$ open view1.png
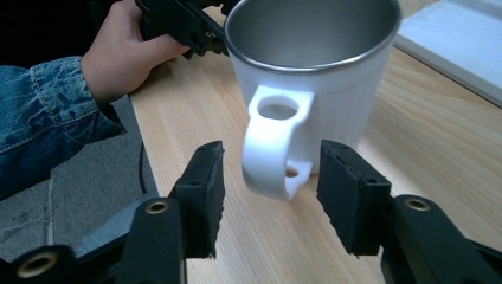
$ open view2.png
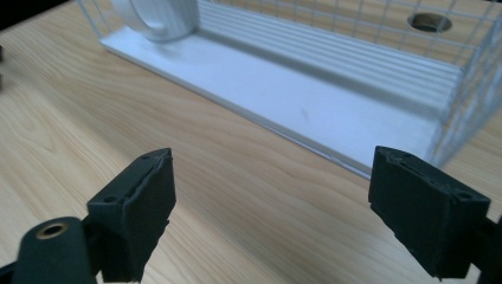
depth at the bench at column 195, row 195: 21 cm
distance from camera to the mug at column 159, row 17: 29 cm
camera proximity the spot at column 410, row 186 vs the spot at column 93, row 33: the spot at column 410, row 186
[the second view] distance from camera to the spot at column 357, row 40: 29 cm
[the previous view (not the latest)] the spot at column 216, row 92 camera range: 26 cm
